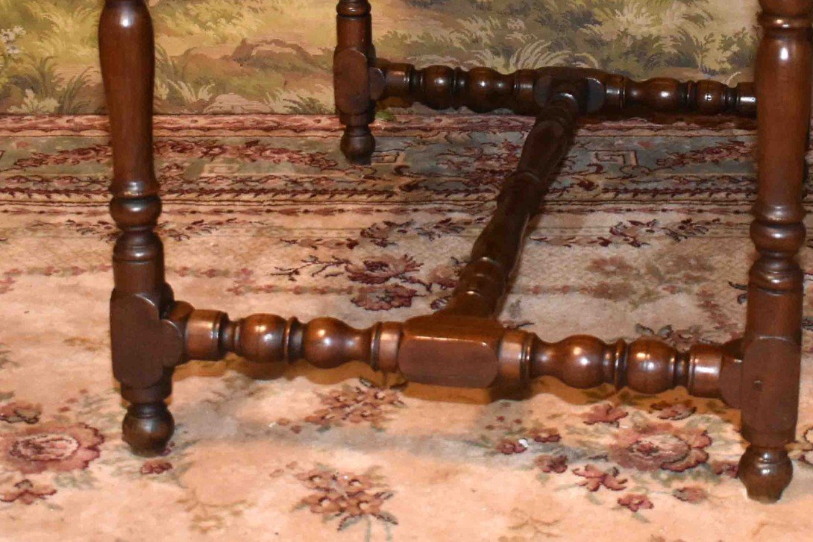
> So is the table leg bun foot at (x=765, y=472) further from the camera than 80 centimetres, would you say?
Yes
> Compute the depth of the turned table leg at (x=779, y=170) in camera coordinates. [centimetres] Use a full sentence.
The camera sees the turned table leg at (x=779, y=170) at a depth of 172.0 centimetres.
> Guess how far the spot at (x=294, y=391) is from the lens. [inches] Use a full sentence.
In this image, the depth of the spot at (x=294, y=391) is roughly 77.6 inches.
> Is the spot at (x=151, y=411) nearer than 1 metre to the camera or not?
No
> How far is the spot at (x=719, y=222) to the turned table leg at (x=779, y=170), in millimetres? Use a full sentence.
The spot at (x=719, y=222) and the turned table leg at (x=779, y=170) sit about 695 millimetres from each other.
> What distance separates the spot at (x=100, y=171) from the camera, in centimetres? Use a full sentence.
The spot at (x=100, y=171) appears at a camera distance of 264.1 centimetres.
